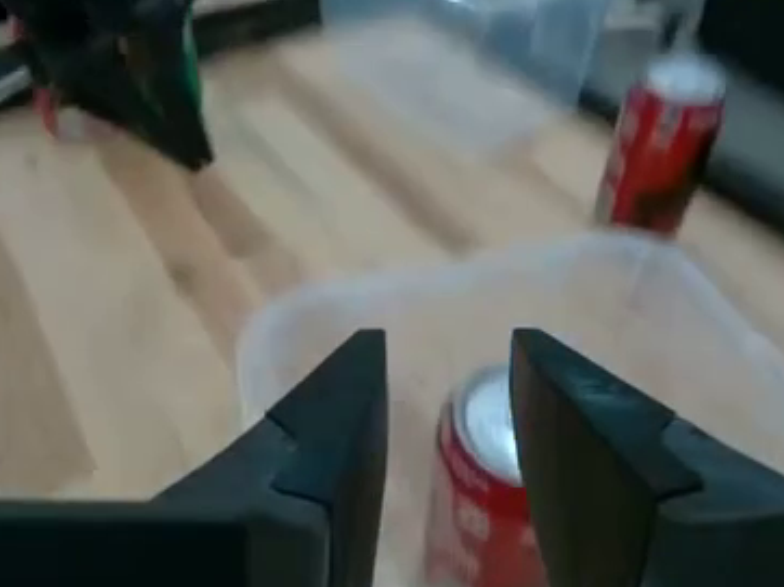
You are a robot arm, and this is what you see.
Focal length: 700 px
<question>What's the straight-line gap from fingertip to the can at (484, 475) (m)?</question>
<answer>Something like 0.15 m.</answer>
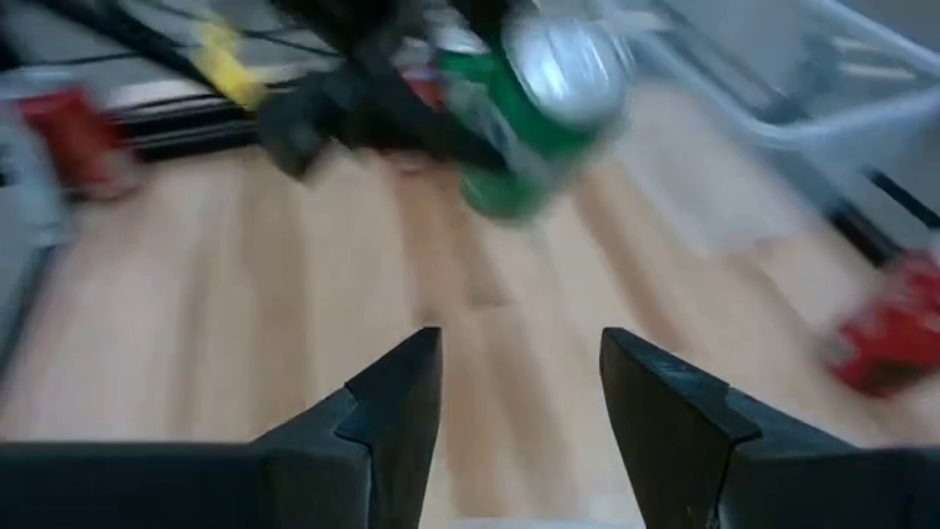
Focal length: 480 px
<question>What's the straight-line gap from fingertip to the tilted green can at (529, 103) (m)?</question>
<answer>Something like 0.12 m.</answer>
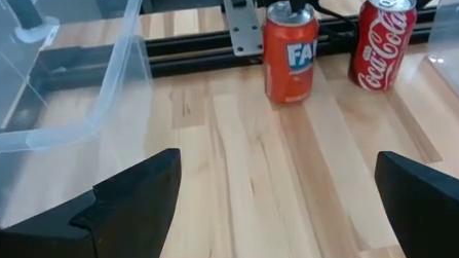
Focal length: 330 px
<question>What's the straight-line gap from fingertip to the red can at (386, 37) (m)?</question>
<answer>Something like 0.34 m.</answer>
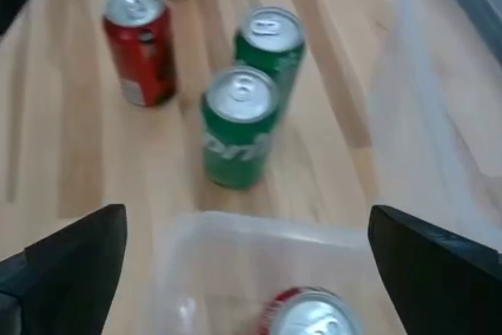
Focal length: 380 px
<question>What's the straight-line gap from fingertip to the red can at (306, 326) (m)?</question>
<answer>Something like 0.14 m.</answer>
